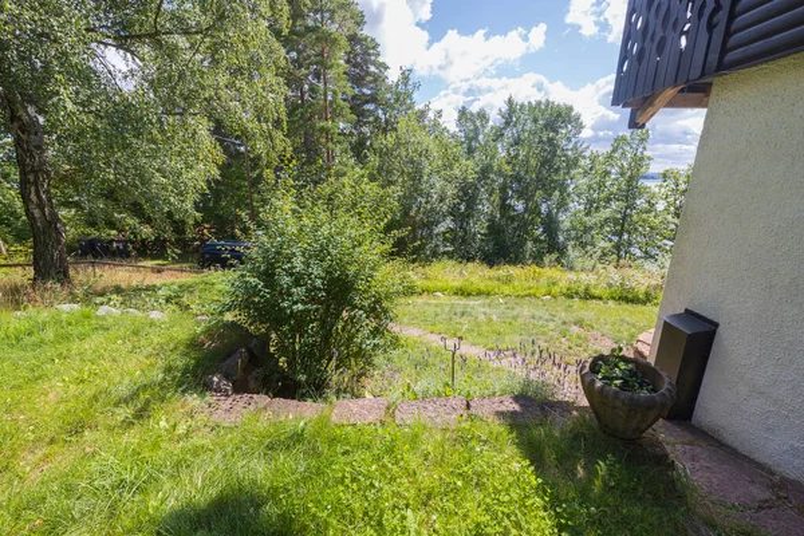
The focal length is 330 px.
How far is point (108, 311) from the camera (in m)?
3.944
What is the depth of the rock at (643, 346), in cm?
381.3
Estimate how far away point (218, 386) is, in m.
2.613
